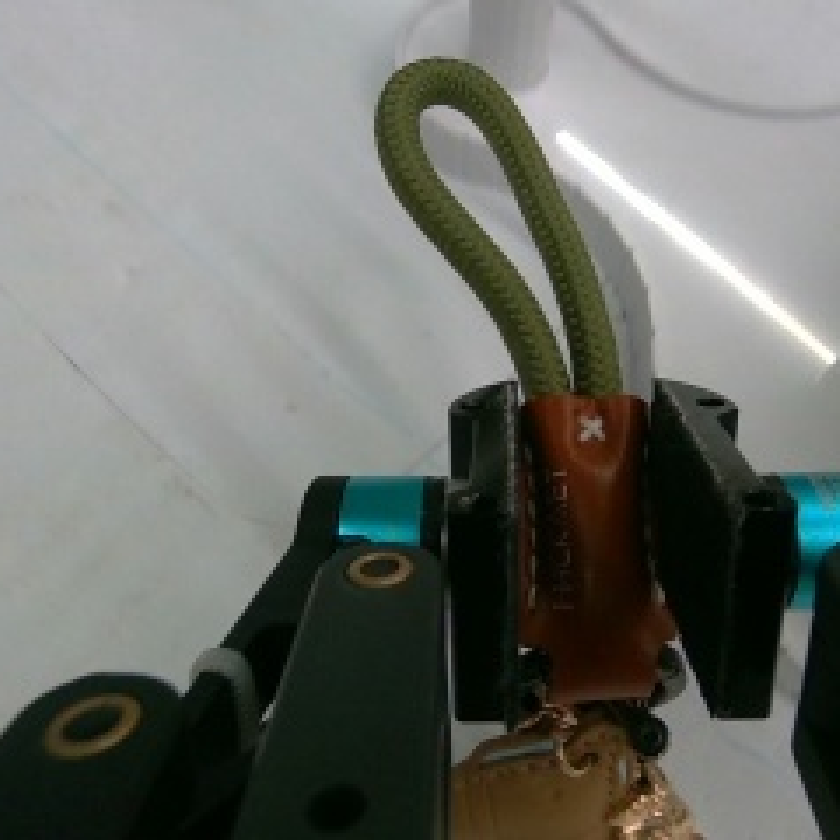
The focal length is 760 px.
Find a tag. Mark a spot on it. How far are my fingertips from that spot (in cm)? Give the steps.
Where the fingertips would meet: at (567, 463), depth ≈ 11.2 cm
Tag: at (593, 617), depth ≈ 9.5 cm
Ahead = object depth - fingertip depth = 9.5 - 11.2 = -1.7 cm
Right of the fingertips ≈ 0.2 cm
Down from the fingertips ≈ 1.8 cm
Straight-line distance = √(ahead² + right² + down²) = √((-1.7)² + 0.2² + 1.8²) = 2.5 cm
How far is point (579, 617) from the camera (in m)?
0.095
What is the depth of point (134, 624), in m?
0.148
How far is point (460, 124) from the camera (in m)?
0.186
